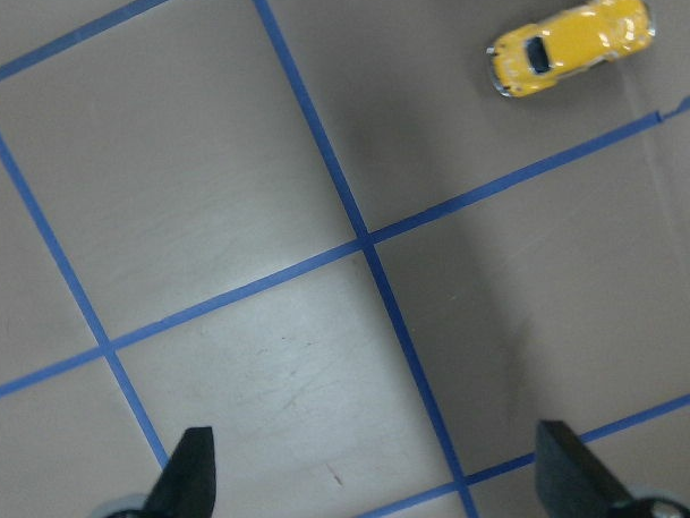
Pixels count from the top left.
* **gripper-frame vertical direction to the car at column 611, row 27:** Up.
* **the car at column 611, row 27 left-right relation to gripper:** Right.
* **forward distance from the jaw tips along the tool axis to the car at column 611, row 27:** 238 millimeters.
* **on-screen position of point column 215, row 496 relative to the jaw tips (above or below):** Below.
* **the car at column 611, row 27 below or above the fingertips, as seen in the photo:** Above.
